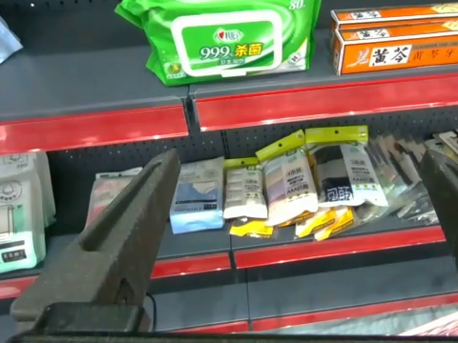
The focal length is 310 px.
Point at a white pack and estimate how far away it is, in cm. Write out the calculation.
Pixel: (244, 200)
Endpoints: (225, 188), (262, 188)
Span in pixels = 262 - 225 = 37 px
Real span ~ 8.7 cm
Distance = focal length * real span / span in pixels = 310 * 8.7 / 37 = 72.9 cm
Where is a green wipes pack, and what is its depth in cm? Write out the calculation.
Pixel: (217, 38)
Endpoints: (150, 42), (312, 42)
Span in pixels = 312 - 150 = 162 px
Real span ~ 18.3 cm
Distance = focal length * real span / span in pixels = 310 * 18.3 / 162 = 35.0 cm
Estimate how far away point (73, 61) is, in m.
0.439
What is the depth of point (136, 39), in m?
0.472
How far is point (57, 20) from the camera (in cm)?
51.9
